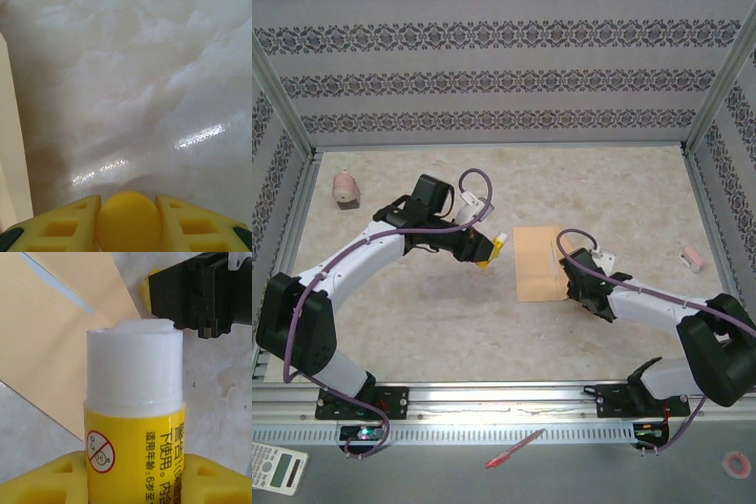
From where the camera stands, is pixel (108, 450) or pixel (55, 374) closer?
Pixel (108, 450)
From where the camera stands, is the uncapped glue stick at (135, 401) or pixel (12, 271) closer?
The uncapped glue stick at (135, 401)
From where the camera stands, is pixel (193, 490) or pixel (85, 310) closer?
Pixel (193, 490)
dist pixel (55, 374) to the uncapped glue stick at (135, 401)? Measure in inches.
8.3 inches
camera to pixel (201, 327) distance pls
Measure in inches.
10.8 inches
